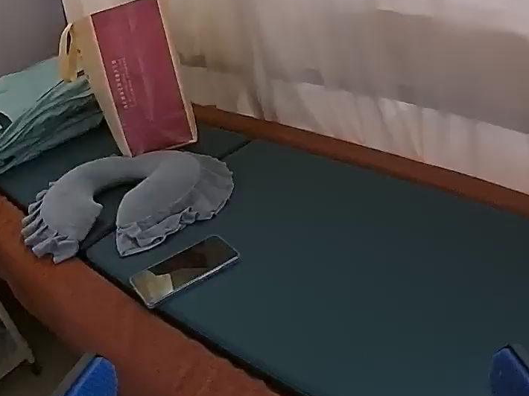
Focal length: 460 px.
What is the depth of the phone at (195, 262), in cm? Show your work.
Actual size ≈ 16.7 cm
Endpoints: (136, 295), (228, 244)
Size in pixels = √((228 - 136)² + (295 - 244)²) = 105 px
Depth = focal length · actual size / size in pixels = 460 · 16.7 / 105 = 73.2 cm
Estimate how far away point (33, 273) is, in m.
0.72
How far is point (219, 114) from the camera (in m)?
1.20
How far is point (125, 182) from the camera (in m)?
0.90
